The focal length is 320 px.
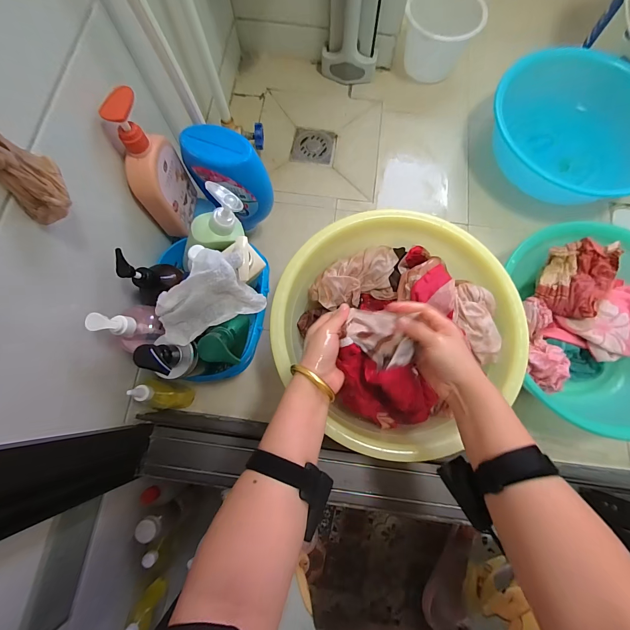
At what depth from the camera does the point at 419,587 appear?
0.710 meters

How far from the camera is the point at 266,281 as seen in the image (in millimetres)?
553

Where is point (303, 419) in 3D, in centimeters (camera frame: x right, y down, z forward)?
(-1.2, 11.2, 34.2)

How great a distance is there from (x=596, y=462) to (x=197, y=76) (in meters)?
1.047

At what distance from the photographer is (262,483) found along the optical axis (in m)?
0.302

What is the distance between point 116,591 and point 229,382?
0.407 meters

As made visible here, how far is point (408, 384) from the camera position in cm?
43.1

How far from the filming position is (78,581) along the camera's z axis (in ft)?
1.519

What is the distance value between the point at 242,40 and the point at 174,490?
1082 mm

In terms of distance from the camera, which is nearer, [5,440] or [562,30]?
[5,440]

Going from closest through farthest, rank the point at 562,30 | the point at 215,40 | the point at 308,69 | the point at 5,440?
the point at 5,440 → the point at 215,40 → the point at 308,69 → the point at 562,30

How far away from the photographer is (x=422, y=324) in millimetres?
406

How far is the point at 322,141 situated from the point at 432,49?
0.318 meters

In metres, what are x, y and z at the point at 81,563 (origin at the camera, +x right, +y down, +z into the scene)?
(-0.340, 0.362, 0.463)

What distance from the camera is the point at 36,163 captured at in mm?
300

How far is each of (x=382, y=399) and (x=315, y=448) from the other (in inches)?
7.73

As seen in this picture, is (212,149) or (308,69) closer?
(212,149)

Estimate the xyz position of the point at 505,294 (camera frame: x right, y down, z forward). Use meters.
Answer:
(0.301, -0.033, 0.501)

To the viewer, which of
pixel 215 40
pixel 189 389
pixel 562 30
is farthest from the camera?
pixel 562 30

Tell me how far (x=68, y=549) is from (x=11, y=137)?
0.504 meters

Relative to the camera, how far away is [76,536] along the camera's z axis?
1.450ft

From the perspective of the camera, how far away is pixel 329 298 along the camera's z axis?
563mm

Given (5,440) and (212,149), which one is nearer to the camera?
(5,440)
